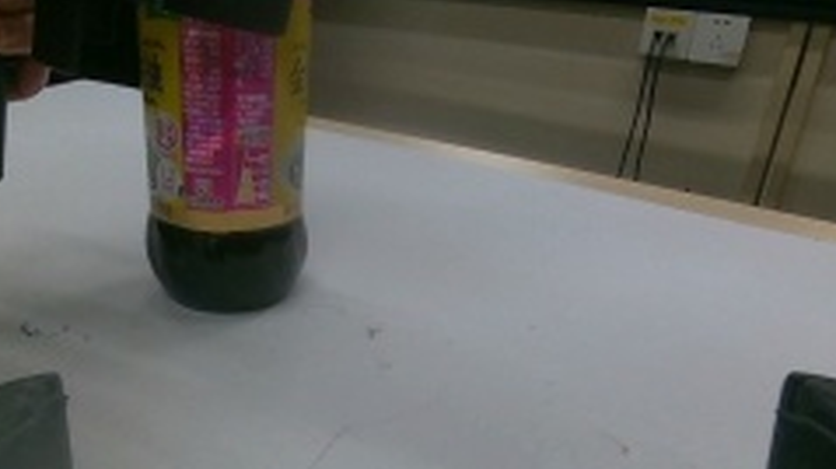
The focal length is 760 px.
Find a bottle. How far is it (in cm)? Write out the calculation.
Position in the image: (222, 85)
Opposite edges: (148, 129), (302, 129)
Size in pixels = 302 - 148 = 154 px
Actual size ≈ 5.5 cm
Distance from the camera = focal length * actual size / size in pixels = 760 * 5.5 / 154 = 27.1 cm
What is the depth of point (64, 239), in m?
0.368
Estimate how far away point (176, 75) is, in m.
0.255
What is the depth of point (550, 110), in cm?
151.6
